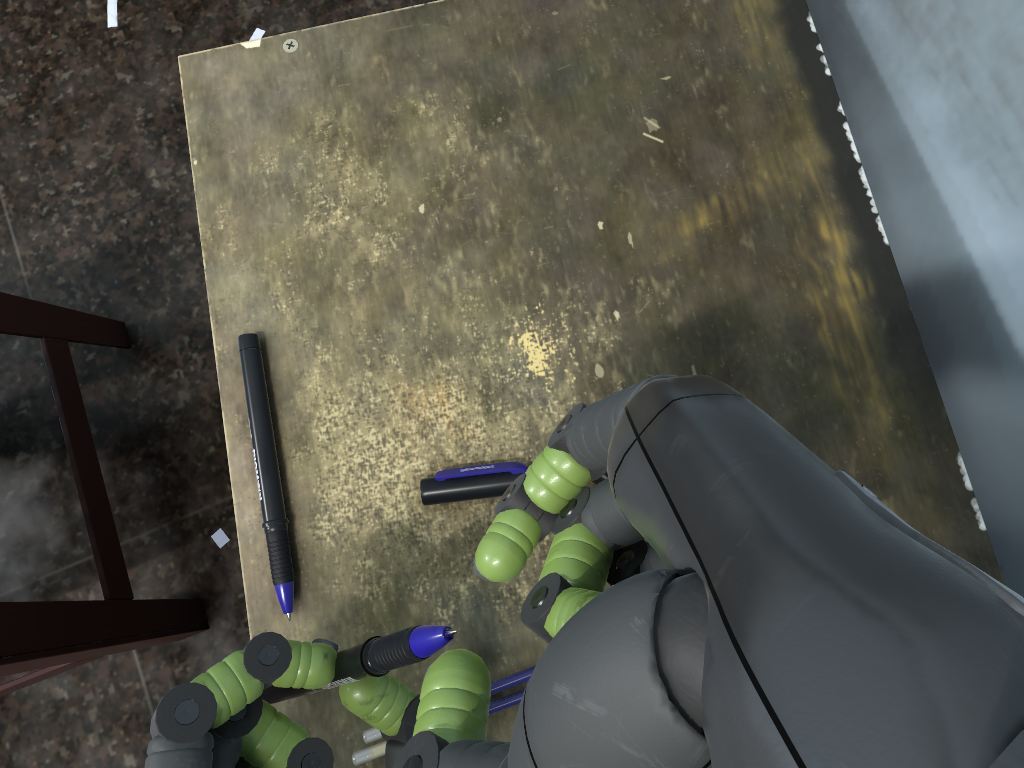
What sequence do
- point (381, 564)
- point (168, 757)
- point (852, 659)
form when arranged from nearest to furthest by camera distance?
point (852, 659), point (168, 757), point (381, 564)

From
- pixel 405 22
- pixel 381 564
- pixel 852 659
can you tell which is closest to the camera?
pixel 852 659

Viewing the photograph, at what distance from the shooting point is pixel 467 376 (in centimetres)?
32.9

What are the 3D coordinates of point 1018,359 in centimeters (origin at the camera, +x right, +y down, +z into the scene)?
(27.2, -1.3, 36.4)

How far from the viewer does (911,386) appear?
1.047 ft

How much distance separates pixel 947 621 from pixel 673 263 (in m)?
0.280

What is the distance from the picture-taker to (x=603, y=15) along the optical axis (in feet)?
1.194

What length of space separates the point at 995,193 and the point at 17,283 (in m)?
0.852

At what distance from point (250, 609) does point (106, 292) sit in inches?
21.29

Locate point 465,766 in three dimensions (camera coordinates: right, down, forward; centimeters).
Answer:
(-0.9, 7.2, 12.8)

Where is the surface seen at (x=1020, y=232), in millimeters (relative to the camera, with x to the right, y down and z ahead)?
(247, -74, 330)

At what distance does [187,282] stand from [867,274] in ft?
2.099

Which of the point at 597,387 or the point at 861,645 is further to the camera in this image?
the point at 597,387

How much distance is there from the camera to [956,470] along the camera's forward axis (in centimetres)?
31.1

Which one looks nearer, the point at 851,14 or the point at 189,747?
the point at 189,747

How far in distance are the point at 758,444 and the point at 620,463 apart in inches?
1.06

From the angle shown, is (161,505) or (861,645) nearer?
(861,645)

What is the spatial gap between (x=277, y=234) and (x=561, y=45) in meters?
0.180

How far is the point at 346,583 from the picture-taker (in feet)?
1.025

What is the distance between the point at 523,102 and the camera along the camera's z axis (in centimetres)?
35.6

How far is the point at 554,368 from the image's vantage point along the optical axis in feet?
1.076

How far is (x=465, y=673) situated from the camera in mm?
154

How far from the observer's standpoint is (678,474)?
111 mm
